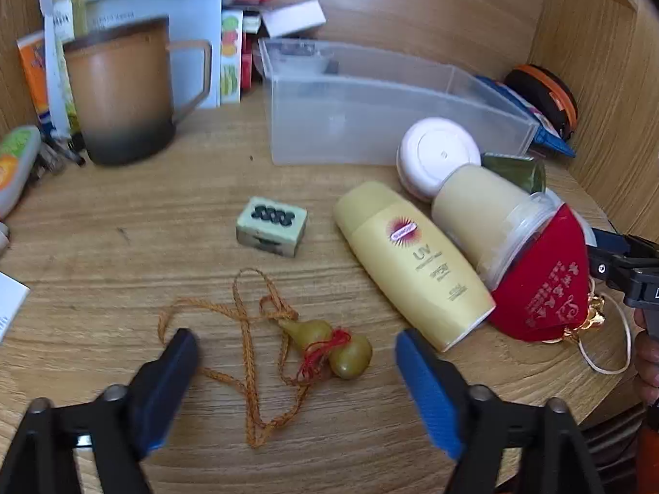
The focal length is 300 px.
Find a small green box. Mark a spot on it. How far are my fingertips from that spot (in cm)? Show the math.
Where the fingertips would meet: pixel (297, 331), depth ≈ 13.1 cm
Small green box: pixel (272, 227), depth ≈ 15.4 cm
Forward = object depth − fingertip depth = 15.4 − 13.1 = 2.3 cm
Right of the fingertips ≈ -1.3 cm
Down from the fingertips ≈ -4.8 cm
Distance = √(forward² + right² + down²) = √(2.3² + (-1.3)² + (-4.8)²) = 5.5 cm
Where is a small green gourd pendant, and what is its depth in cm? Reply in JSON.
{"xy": [332, 345], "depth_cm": 11.4}
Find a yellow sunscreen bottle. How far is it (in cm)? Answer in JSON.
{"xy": [414, 263], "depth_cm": 13.4}
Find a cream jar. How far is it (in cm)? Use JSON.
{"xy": [492, 217], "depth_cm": 13.0}
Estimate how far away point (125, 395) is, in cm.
6.7
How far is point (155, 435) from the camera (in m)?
0.063
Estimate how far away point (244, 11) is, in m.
0.240
